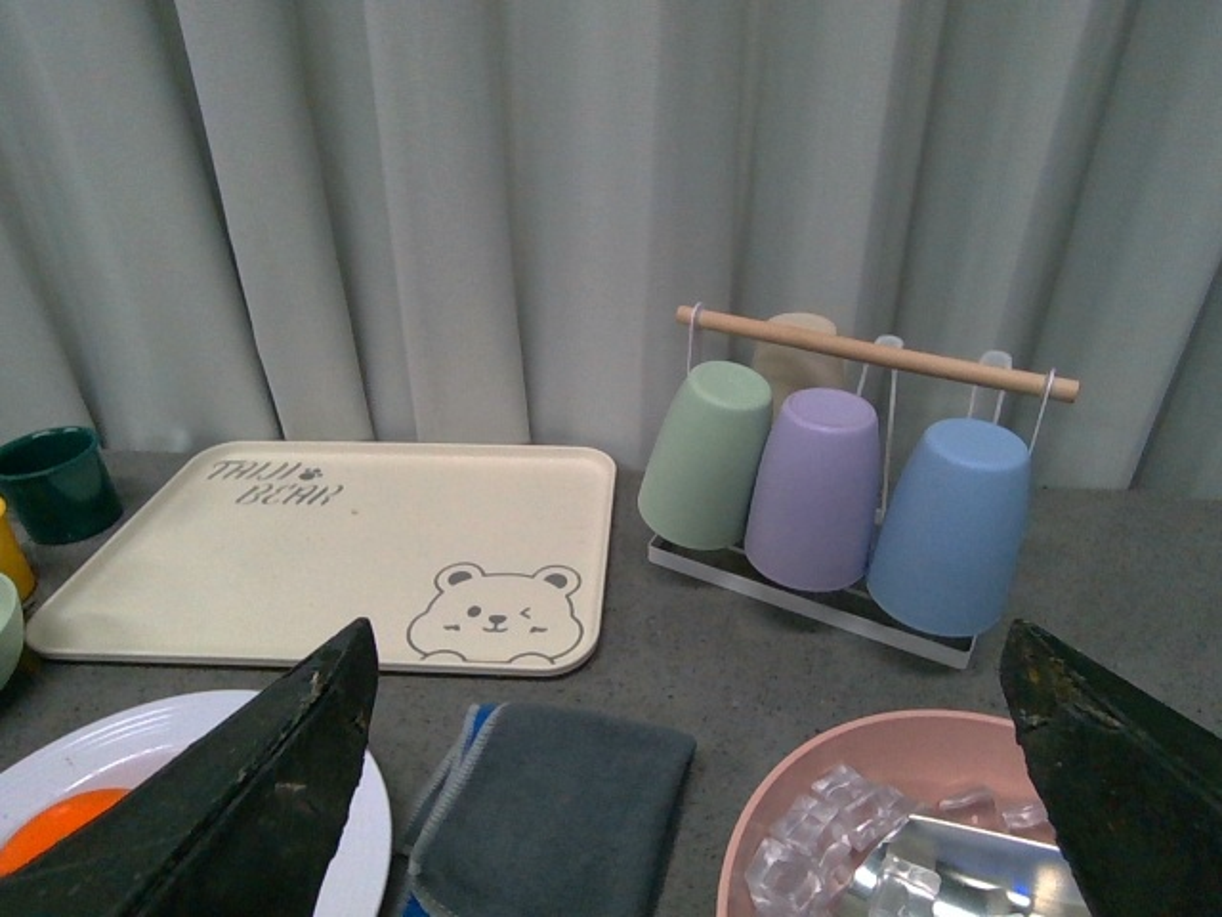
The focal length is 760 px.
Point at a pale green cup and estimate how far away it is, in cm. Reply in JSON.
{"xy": [697, 486], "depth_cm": 48.2}
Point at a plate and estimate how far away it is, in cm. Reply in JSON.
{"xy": [121, 749], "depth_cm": 40.0}
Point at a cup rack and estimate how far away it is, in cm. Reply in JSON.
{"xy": [846, 610], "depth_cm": 49.9}
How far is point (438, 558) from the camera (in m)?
0.574
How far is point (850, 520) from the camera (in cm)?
44.2
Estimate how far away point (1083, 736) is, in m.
0.086
